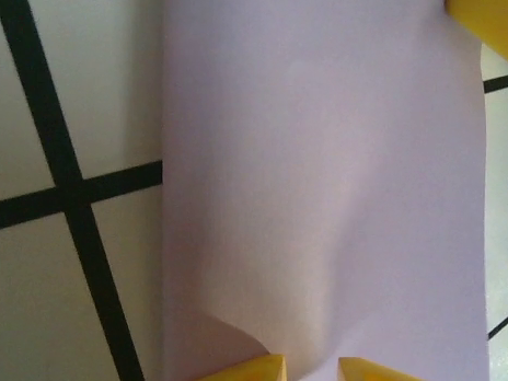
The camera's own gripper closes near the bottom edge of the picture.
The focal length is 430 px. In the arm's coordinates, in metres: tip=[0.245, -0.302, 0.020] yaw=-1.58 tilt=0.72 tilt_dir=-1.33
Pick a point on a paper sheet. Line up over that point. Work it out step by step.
Paper sheet: pixel (325, 118)
Spot straight below the gripper: (283, 357)
Error right in the picture ≈ 0.013 m
Error up in the picture ≈ 0.053 m
Picture right, in the arm's axes = (cos(yaw), sin(yaw)) = (cos(-1.58), sin(-1.58)) = (-0.009, -1.000)
Picture up, in the arm's axes = (-sin(yaw), cos(yaw)) = (1.000, -0.009)
Move = error right · picture right + error up · picture up = 0.013 · (-0.009, -1.000) + 0.053 · (1.000, -0.009) = (0.053, -0.013) m
New position = tip + move = (0.245, -0.302) + (0.053, -0.013) = (0.298, -0.315) m
Distance to move = √(0.053² + (-0.013)²) = 0.055 m
Lined up already (within 0.02 m)? 0.055 ≥ 0.02, so no
